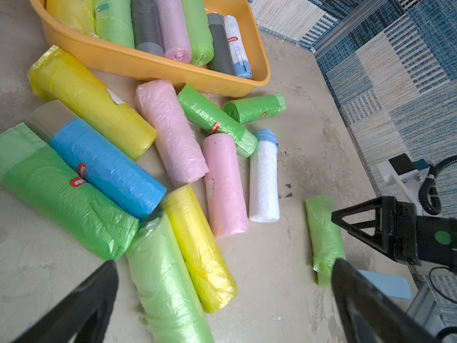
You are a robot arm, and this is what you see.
Measured against the claw, the bright green roll at pixel (159, 274) lies left.
Only counting the approach direction, the bright green roll at pixel (159, 274) is forward of the fingertip plane by 70 mm.
Centering the tool tip on the pink roll at pixel (222, 178) calls for a sideways translation of 5 mm left.
